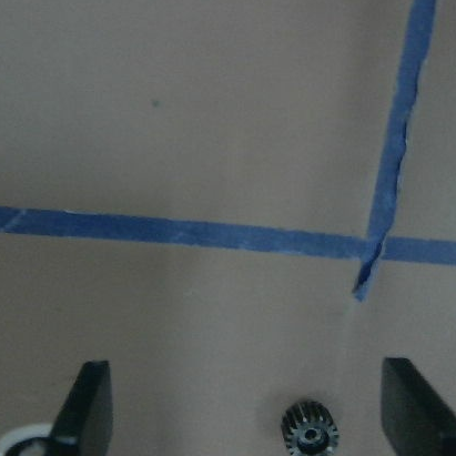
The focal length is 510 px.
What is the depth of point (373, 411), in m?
0.218
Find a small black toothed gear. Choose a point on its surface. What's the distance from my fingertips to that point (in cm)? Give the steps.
Where the fingertips would meet: pixel (243, 376), depth ≈ 16.0 cm
Small black toothed gear: pixel (310, 433), depth ≈ 21.2 cm
Ahead = object depth - fingertip depth = 21.2 - 16.0 = 5.2 cm
Right of the fingertips ≈ 3.1 cm
Down from the fingertips ≈ 4.2 cm
Straight-line distance = √(ahead² + right² + down²) = √(5.2² + 3.1² + 4.2²) = 7.4 cm
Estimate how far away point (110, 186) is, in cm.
19.2
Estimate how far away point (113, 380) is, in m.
0.207
